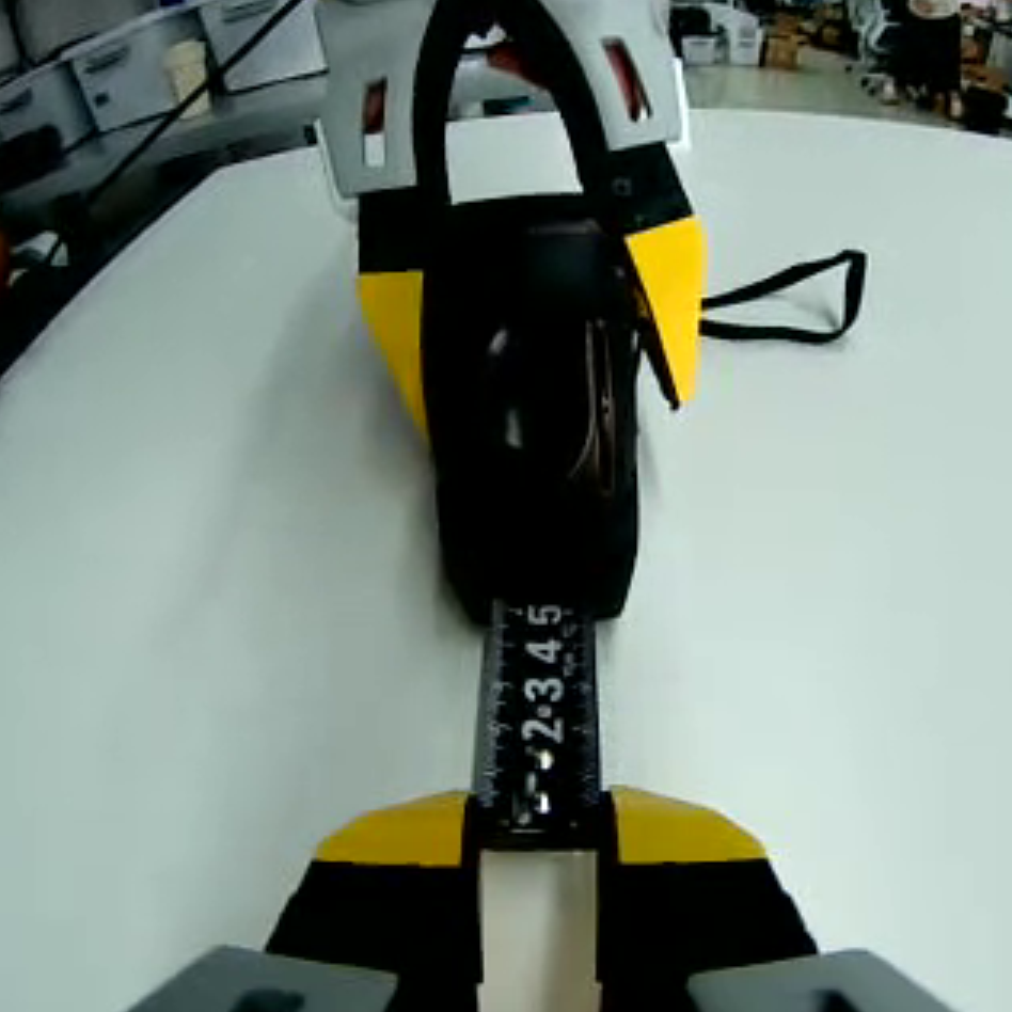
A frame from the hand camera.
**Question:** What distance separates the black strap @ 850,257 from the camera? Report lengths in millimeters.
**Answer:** 239

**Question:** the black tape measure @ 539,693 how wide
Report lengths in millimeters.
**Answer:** 22

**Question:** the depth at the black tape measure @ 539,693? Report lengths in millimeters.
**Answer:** 130

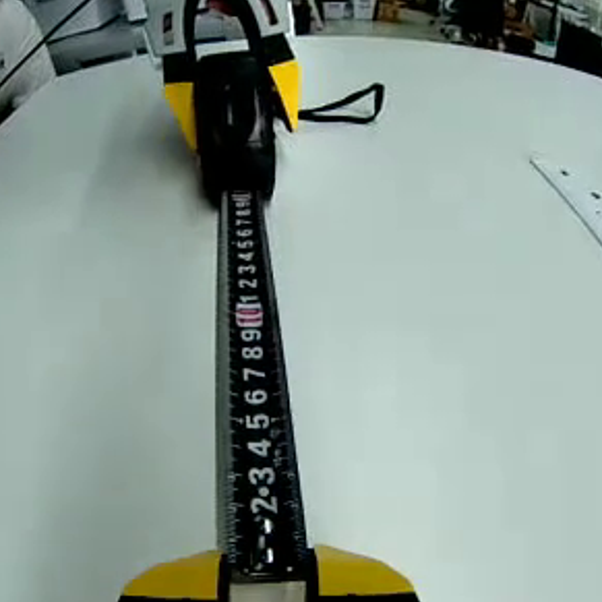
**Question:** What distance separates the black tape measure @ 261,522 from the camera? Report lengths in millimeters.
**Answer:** 121

